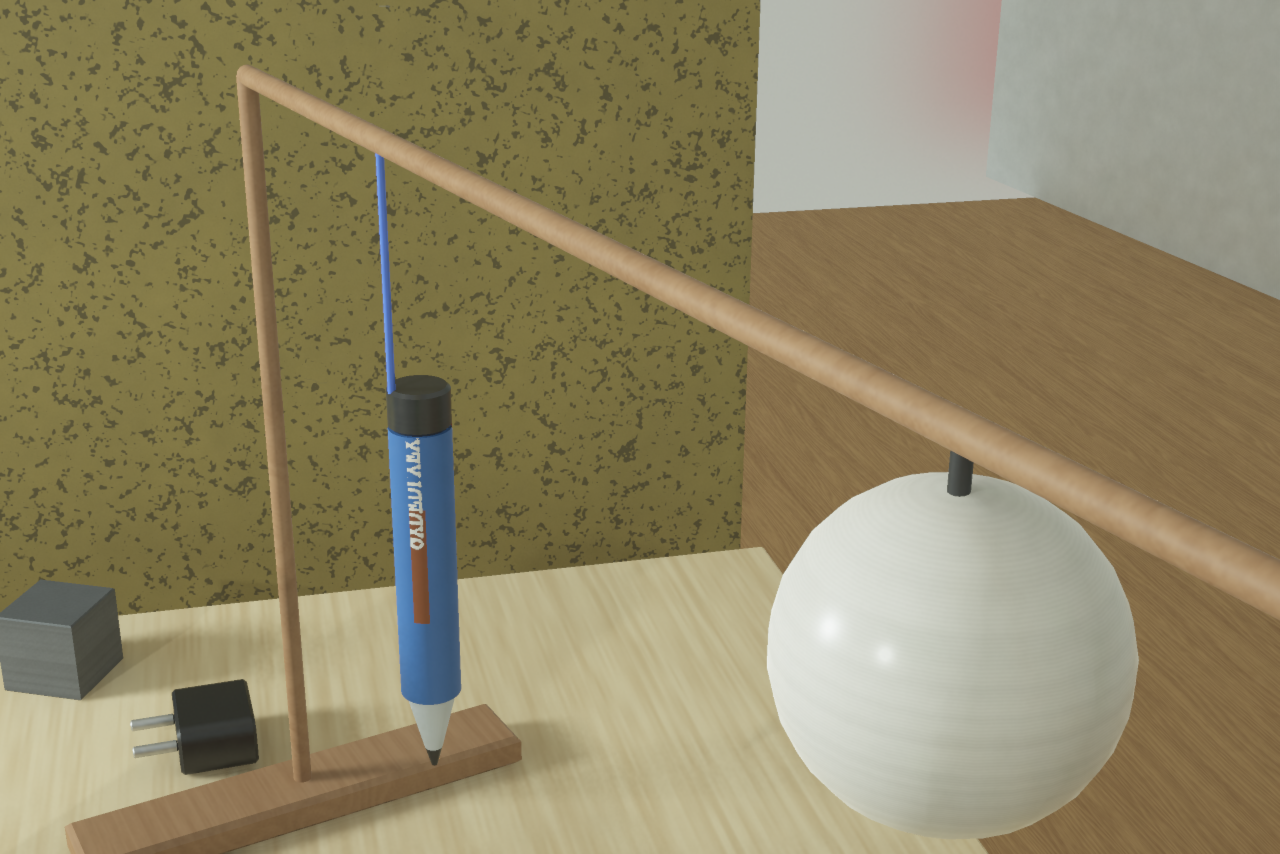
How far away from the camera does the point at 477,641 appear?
70.2 centimetres

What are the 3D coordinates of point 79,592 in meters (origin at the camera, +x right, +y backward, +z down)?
(-0.229, -0.667, 0.068)

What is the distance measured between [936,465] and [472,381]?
101.02 inches

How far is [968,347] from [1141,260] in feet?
3.28

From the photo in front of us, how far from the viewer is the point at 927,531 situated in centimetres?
22.9

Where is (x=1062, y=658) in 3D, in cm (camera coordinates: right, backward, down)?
(5.8, -22.2, 3.2)

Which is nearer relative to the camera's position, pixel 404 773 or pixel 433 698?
pixel 433 698

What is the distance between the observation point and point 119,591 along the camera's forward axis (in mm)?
787

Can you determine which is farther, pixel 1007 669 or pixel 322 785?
pixel 322 785

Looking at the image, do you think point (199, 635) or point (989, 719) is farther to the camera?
point (199, 635)

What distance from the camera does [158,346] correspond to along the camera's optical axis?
0.75 m

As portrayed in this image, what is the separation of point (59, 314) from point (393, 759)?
10.91 inches

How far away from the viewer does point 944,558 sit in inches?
8.88

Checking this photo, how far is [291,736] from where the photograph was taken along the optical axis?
0.58m

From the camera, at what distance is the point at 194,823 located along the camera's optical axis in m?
0.56

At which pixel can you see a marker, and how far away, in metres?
(425, 551), 0.446 metres

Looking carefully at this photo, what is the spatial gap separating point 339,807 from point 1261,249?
4217mm

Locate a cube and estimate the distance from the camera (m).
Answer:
[59,639], 0.644 m

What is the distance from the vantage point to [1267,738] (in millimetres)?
2355
